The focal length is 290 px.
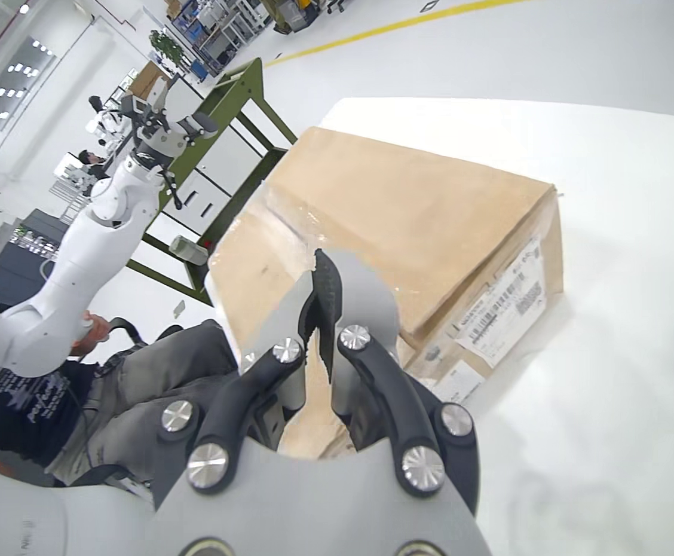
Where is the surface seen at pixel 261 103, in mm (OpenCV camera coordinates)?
(-229, -521, 808)

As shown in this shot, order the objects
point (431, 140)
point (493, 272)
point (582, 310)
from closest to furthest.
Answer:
1. point (493, 272)
2. point (582, 310)
3. point (431, 140)

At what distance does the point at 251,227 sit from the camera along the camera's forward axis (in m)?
0.349

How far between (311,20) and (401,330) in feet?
14.139

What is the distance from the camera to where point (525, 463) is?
237mm

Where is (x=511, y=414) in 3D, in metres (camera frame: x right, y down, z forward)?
(0.157, 0.124, 0.258)

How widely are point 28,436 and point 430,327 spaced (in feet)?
2.858

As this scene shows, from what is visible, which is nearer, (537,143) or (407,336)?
(407,336)

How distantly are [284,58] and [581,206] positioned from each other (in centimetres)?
392.5

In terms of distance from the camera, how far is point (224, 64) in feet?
15.081

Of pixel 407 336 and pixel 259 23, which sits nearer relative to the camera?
pixel 407 336

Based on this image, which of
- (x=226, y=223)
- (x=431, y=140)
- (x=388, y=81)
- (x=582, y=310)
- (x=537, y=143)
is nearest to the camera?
(x=582, y=310)

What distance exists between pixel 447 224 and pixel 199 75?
247.38 inches

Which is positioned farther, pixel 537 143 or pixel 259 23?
pixel 259 23

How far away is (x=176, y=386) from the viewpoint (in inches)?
28.61

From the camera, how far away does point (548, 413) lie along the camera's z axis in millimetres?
241

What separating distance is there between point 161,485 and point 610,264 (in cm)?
35.5

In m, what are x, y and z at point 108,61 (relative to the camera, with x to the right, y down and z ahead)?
(-4.176, -3.957, 4.554)

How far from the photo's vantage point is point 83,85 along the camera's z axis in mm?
4422

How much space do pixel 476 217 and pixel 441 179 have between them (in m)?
0.042

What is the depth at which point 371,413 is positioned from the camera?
0.247 ft

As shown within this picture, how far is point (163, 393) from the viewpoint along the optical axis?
70.7 cm

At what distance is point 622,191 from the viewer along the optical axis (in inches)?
10.54
